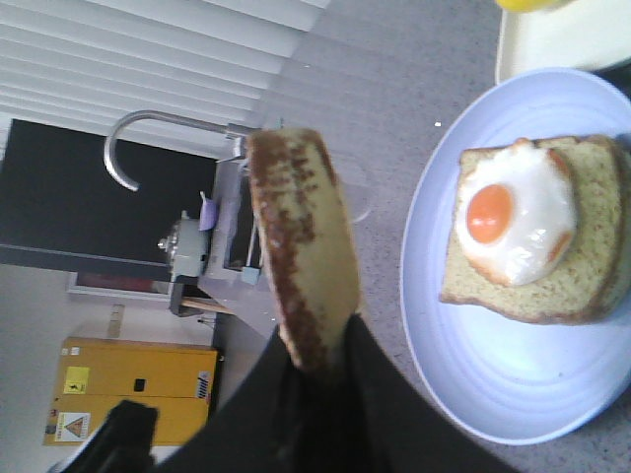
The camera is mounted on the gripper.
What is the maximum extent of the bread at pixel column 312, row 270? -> Approximately 4.9 centimetres.
